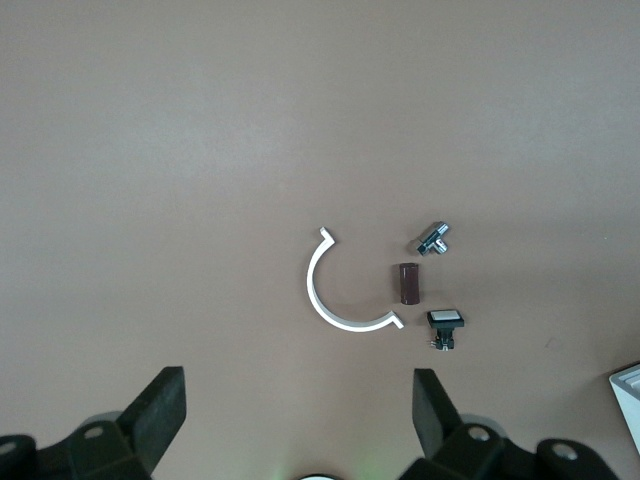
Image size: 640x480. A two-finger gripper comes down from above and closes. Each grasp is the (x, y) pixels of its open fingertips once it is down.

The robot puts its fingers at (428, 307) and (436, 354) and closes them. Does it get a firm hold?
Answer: Yes

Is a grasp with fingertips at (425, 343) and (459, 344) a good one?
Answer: Yes

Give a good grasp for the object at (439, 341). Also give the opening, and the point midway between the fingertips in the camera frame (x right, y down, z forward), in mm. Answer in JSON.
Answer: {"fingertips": [[417, 323], [470, 320]], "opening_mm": 84, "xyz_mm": [193, 125, 618]}

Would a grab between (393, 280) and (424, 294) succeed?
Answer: Yes

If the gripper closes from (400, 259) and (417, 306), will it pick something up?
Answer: Yes

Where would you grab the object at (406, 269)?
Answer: [[393, 283], [424, 282]]

